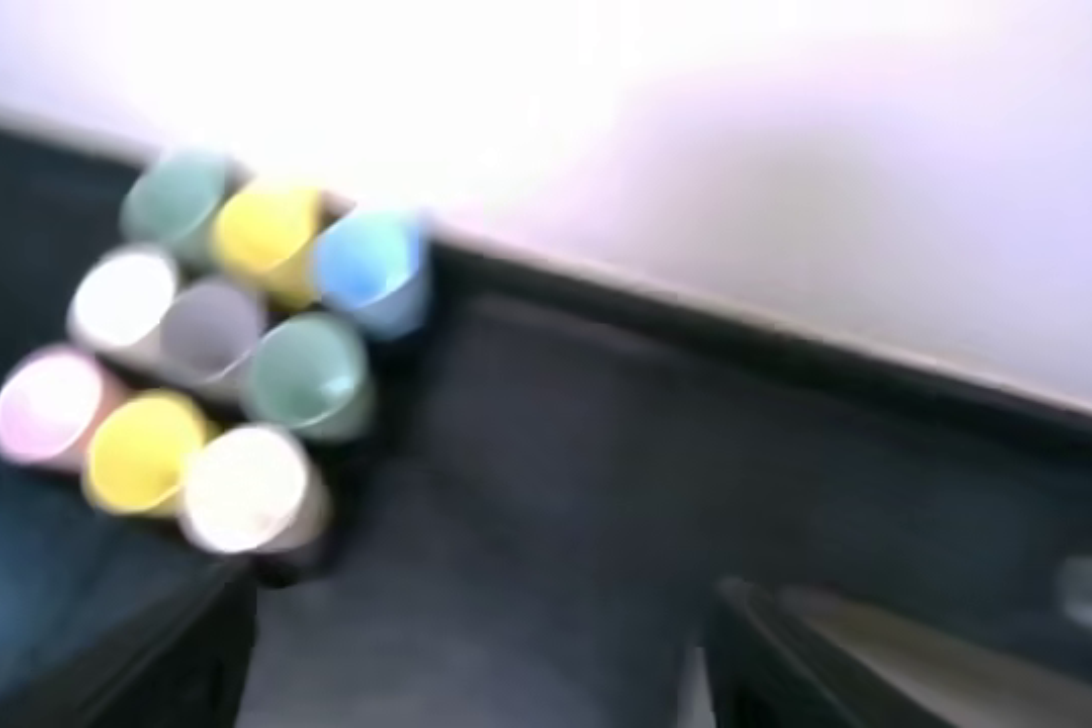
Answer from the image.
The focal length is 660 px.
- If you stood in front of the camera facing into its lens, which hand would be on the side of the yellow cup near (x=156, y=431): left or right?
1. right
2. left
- 1
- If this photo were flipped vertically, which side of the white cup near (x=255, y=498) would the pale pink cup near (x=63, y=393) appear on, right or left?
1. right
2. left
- 2
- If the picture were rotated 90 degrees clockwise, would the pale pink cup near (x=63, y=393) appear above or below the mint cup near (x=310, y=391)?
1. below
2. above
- 2
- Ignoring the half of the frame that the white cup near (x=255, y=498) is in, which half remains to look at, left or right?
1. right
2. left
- 1
